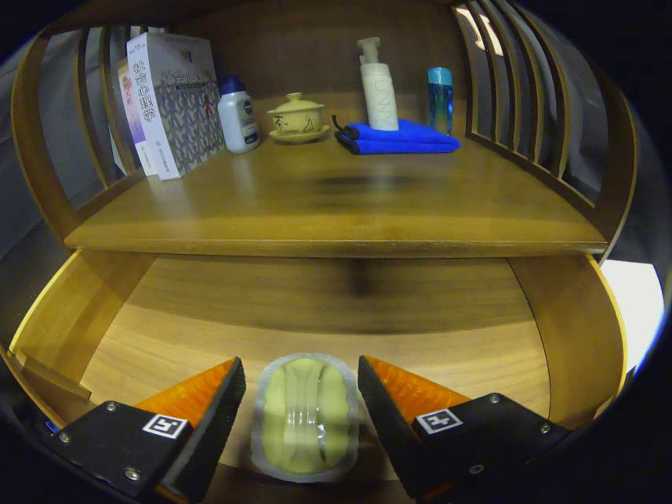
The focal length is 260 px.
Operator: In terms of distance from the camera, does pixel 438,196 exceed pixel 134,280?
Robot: no
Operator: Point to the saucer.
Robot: 299,139
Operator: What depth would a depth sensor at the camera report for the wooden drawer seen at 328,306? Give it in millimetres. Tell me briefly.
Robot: 237 mm, roughly.
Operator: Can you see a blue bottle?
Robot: yes
